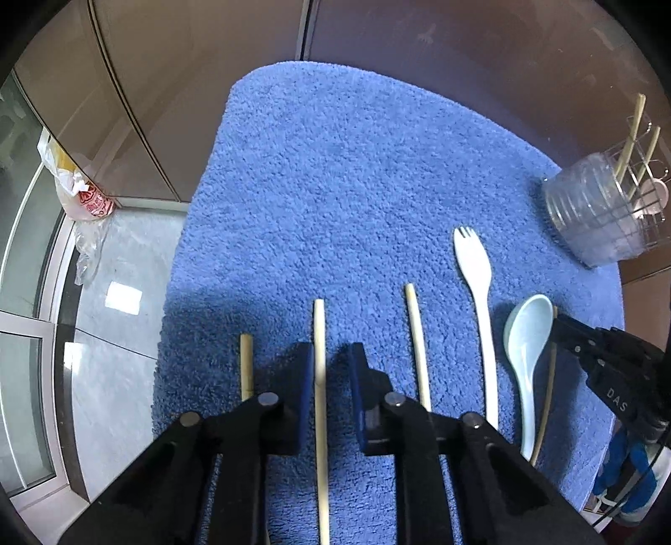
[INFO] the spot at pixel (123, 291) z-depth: 50.9 centimetres.
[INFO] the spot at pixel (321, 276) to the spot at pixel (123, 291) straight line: 65.4 centimetres.
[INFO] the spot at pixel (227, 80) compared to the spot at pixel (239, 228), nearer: The spot at pixel (239, 228).
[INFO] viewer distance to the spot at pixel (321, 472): 10.9 centimetres.
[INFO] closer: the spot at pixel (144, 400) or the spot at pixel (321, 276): The spot at pixel (321, 276).
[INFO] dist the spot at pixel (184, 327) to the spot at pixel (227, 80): 27.2 centimetres.
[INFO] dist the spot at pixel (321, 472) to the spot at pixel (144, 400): 60.9 centimetres.
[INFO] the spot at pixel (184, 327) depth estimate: 11.5 centimetres.
